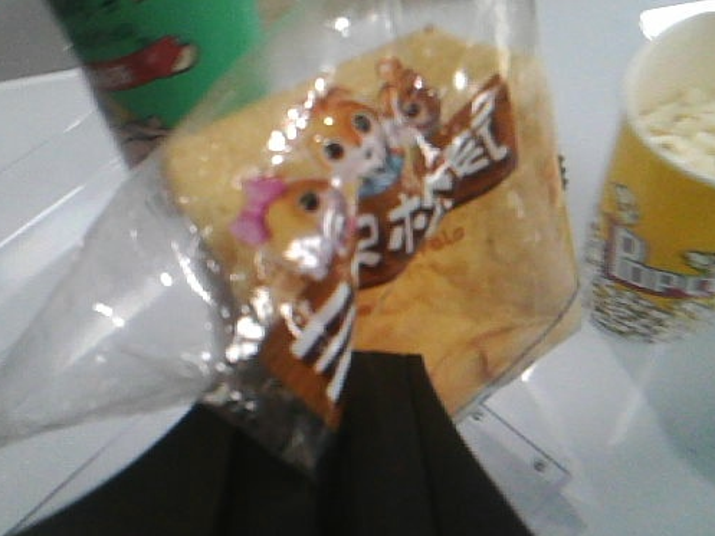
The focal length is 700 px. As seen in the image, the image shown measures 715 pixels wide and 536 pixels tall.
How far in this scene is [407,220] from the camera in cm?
11.7

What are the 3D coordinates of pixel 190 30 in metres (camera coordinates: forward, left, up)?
(0.212, 0.051, 0.073)

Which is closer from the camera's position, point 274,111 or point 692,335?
point 274,111

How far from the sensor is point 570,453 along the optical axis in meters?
0.43

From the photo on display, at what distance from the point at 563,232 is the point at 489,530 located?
0.08 metres

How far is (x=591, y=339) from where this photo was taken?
46.9 centimetres

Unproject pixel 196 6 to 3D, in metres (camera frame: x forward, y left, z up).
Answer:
(0.208, 0.048, 0.079)

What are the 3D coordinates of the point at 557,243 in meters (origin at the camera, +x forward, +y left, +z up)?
(0.144, -0.040, 0.005)

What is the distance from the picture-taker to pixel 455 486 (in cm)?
8.4

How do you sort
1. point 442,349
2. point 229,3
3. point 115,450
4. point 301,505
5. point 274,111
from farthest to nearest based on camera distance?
point 115,450 > point 229,3 > point 442,349 > point 274,111 > point 301,505

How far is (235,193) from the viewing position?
4.00 inches

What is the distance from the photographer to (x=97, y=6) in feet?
0.66

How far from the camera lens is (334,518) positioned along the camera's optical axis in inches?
3.31

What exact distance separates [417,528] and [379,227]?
0.163ft

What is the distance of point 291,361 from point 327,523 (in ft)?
0.07

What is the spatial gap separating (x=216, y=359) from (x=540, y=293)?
77 millimetres

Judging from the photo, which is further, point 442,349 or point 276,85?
point 442,349

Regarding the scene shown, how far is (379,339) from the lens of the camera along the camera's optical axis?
0.13m

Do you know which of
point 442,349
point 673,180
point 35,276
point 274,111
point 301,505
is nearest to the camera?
point 301,505

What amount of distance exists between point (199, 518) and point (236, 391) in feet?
0.07

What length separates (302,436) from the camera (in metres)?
0.09

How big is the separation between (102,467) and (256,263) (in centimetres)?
38.9
